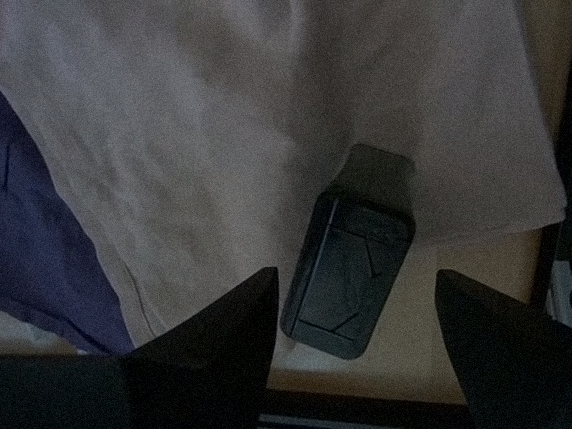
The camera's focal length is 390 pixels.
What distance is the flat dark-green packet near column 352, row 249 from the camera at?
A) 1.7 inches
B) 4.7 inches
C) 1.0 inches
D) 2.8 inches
B)

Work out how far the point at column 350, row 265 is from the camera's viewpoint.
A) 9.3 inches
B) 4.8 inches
B)

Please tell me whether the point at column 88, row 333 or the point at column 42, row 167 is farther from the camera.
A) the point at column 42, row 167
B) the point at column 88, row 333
B)

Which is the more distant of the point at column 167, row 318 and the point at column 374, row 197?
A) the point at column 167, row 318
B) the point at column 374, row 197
A)

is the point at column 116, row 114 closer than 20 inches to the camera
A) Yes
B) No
A)

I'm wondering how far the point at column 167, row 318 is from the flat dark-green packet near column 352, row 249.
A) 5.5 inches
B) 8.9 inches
A)

